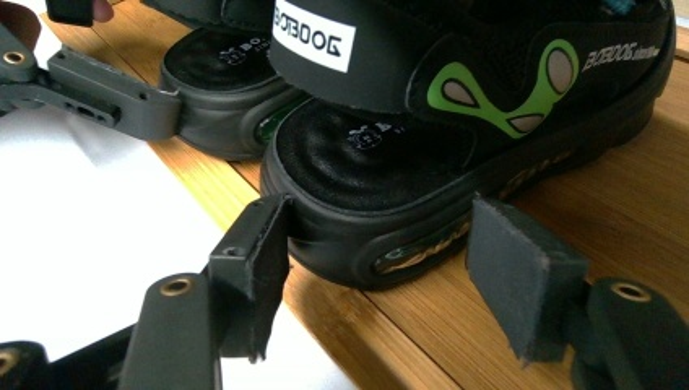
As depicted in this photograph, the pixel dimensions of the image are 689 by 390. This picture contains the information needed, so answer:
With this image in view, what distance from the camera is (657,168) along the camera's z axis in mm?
140

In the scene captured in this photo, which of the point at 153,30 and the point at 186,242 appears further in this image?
the point at 153,30

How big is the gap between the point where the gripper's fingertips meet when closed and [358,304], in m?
0.029

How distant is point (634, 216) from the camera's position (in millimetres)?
128

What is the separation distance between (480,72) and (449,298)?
0.070m

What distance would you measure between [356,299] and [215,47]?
0.120 m

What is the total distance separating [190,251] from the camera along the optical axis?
0.136 metres

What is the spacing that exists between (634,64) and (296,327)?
139 mm

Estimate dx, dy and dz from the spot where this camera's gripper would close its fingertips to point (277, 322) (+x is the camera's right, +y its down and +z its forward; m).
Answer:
(-0.031, 0.036, 0.005)

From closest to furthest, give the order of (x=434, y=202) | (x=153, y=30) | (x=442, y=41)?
(x=442, y=41) → (x=434, y=202) → (x=153, y=30)

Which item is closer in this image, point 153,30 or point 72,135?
point 72,135

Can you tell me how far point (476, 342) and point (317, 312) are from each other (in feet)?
0.164

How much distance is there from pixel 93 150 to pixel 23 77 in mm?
62

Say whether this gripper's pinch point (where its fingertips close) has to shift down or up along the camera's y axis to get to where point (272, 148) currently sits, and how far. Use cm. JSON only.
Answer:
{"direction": "up", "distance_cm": 2.2}

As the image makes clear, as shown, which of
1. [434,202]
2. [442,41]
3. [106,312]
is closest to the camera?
[442,41]

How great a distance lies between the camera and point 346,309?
4.47 inches

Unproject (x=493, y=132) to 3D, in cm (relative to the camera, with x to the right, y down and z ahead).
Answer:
(4.3, -1.8, 10.1)

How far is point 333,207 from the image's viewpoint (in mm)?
101

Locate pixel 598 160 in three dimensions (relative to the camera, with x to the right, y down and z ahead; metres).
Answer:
(0.104, -0.014, 0.144)

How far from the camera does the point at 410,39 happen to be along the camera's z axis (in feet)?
0.258

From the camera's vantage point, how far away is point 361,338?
108 millimetres

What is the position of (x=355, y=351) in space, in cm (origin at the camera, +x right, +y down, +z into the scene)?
(0.3, 4.7, 10.6)

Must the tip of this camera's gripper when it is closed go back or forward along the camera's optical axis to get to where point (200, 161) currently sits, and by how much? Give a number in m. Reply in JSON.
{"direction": "forward", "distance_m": 0.041}

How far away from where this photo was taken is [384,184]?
105mm

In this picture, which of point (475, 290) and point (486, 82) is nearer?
point (486, 82)

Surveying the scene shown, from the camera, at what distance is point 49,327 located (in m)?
0.123

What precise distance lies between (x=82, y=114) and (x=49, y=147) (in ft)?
0.238
